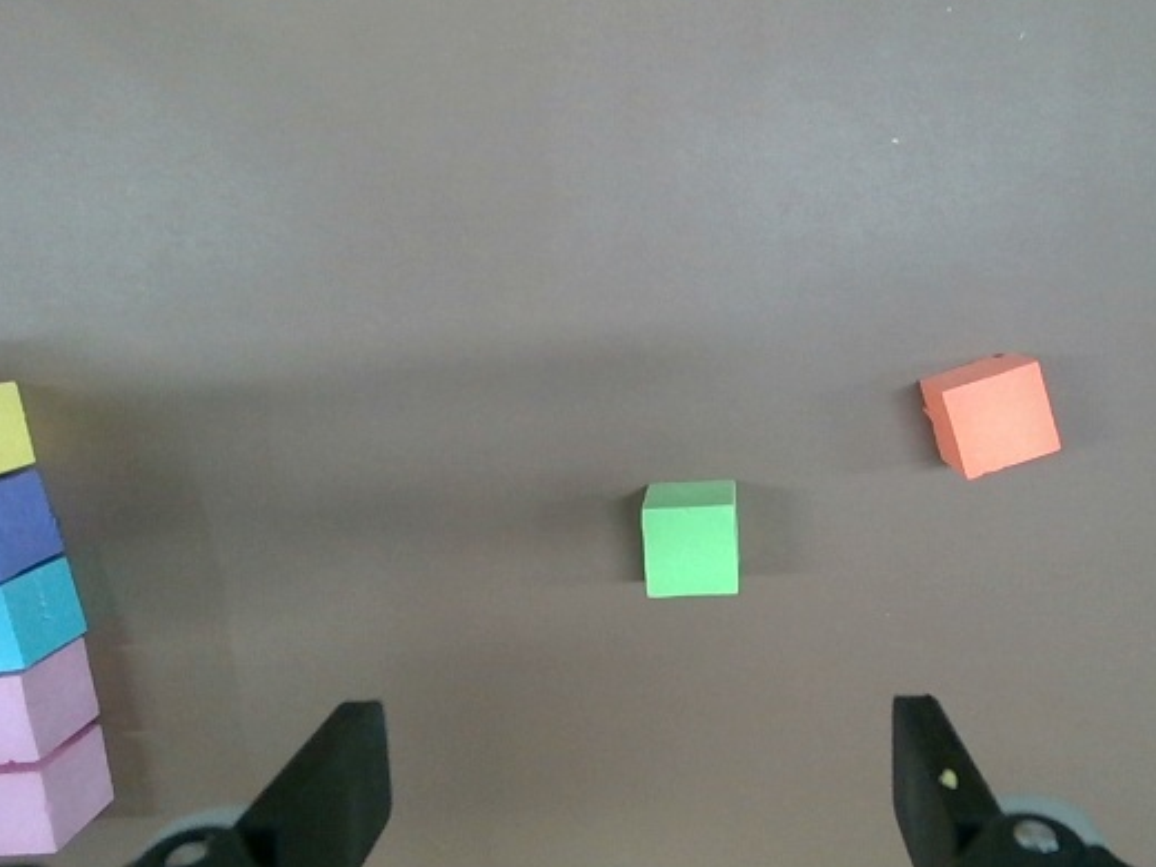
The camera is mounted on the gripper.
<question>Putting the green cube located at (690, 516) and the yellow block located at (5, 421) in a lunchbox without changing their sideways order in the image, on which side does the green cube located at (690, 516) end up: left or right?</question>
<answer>right</answer>
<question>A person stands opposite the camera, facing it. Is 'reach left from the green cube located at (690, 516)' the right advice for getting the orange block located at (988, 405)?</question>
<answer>yes</answer>
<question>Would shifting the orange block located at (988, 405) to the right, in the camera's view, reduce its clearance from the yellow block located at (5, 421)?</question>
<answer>no</answer>
